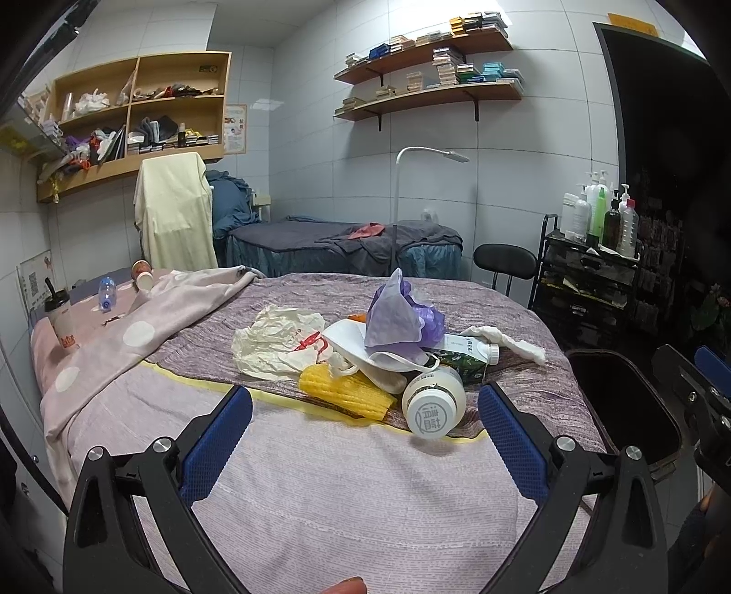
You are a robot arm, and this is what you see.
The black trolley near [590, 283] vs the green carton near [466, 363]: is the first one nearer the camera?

Nope

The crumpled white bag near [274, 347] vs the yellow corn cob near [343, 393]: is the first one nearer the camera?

Nope

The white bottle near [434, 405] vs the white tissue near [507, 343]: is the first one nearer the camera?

Yep

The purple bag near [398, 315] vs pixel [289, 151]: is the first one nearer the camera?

Yep

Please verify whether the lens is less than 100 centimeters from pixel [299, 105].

Nope

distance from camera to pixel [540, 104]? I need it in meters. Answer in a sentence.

Pixel [540, 104] lies at roughly 0.871 meters from the camera.

